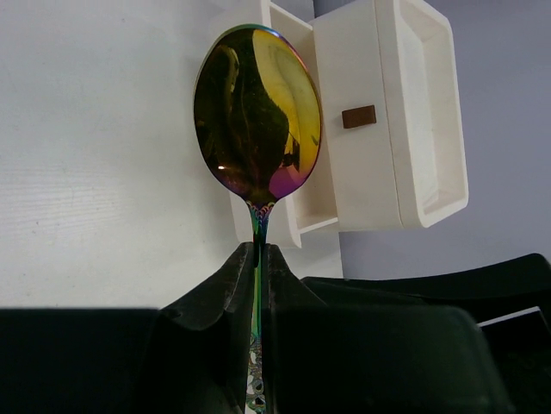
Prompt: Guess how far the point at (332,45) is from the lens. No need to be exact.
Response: 39 centimetres

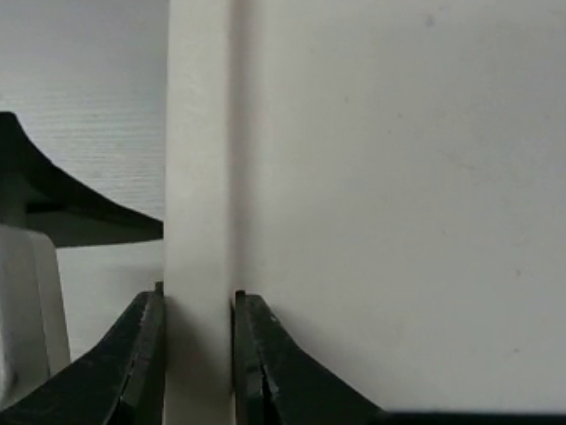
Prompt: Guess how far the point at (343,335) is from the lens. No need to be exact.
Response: 15 centimetres

